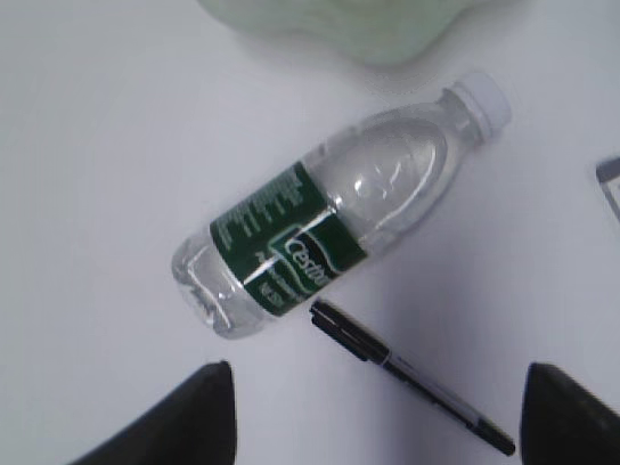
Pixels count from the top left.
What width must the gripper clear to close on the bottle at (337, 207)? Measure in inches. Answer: 2.4 inches
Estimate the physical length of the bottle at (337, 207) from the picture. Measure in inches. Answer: 6.9 inches
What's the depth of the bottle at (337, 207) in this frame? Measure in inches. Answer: 9.8 inches
